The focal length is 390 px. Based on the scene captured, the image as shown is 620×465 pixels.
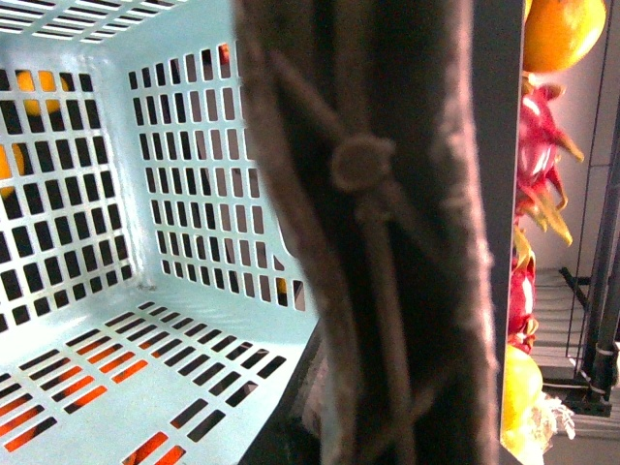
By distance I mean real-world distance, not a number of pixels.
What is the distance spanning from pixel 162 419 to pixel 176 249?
0.509 ft

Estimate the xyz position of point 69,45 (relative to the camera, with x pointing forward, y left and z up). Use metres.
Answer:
(0.270, 0.169, 0.136)

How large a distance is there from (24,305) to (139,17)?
0.217 metres

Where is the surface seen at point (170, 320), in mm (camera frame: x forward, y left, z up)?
(317, 115, -67)

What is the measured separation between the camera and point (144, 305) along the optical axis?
1.102ft

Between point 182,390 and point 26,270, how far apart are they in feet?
0.489

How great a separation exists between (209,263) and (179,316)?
5.1 centimetres

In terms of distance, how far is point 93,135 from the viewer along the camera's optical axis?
0.297m

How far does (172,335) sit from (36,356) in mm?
96

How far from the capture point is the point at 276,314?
0.304 m

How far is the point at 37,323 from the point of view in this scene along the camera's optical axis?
0.284 meters

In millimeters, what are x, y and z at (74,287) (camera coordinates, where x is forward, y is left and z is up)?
(311, 191, -40)

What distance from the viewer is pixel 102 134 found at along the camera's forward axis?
0.303 meters

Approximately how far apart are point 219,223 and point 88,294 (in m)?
0.123

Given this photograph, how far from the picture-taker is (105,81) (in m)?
0.297

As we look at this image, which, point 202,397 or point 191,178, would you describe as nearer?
point 202,397

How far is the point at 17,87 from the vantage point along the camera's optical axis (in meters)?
0.250

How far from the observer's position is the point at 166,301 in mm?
334

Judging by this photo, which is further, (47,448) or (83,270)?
(83,270)

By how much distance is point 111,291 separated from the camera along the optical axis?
12.93 inches
